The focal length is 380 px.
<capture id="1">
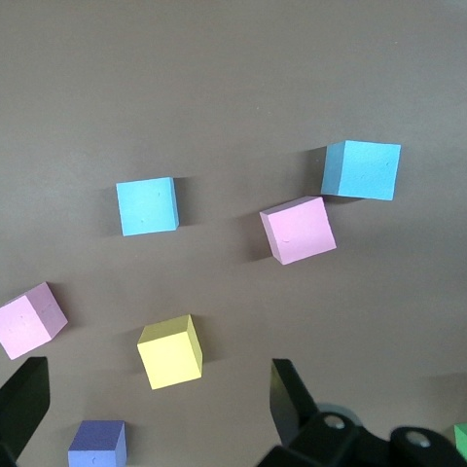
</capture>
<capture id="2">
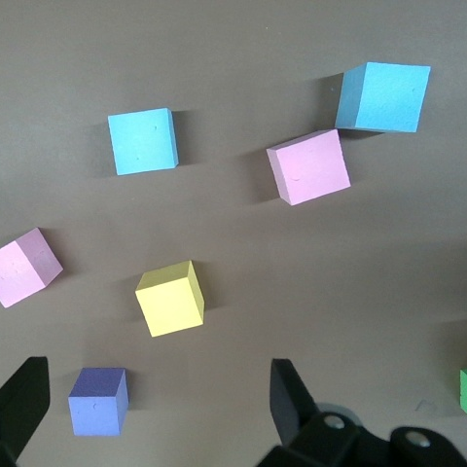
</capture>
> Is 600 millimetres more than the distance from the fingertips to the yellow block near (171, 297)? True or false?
true
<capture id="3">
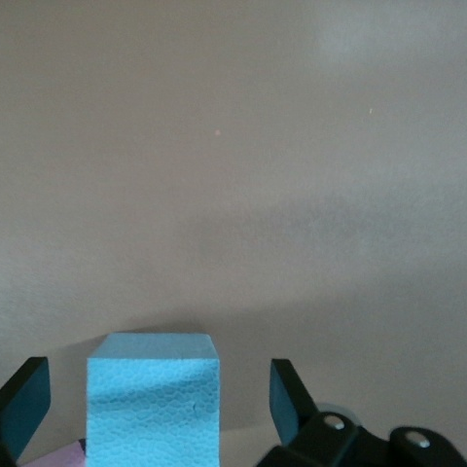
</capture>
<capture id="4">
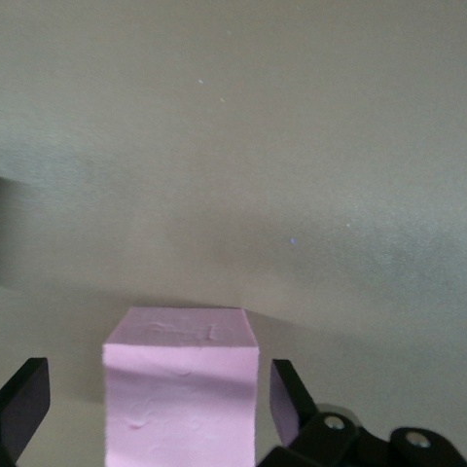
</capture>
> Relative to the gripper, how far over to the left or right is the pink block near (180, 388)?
right by 9 millimetres
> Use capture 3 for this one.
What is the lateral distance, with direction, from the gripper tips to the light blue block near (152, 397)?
left by 3 millimetres
